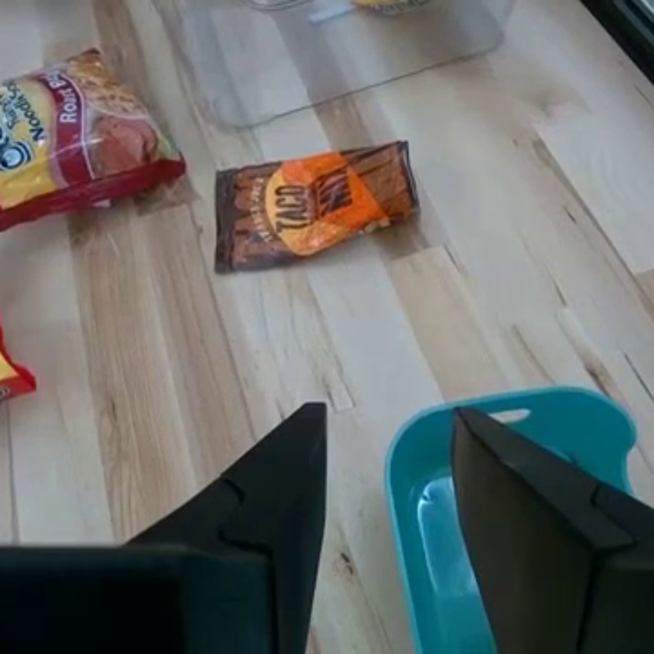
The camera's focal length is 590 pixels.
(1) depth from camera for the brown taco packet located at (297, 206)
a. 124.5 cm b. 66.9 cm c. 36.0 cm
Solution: c
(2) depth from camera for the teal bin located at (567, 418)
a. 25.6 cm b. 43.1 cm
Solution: a
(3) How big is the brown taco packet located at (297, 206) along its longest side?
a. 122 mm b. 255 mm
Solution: a
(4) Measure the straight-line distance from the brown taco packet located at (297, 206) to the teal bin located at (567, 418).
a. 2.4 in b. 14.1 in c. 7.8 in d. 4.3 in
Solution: c
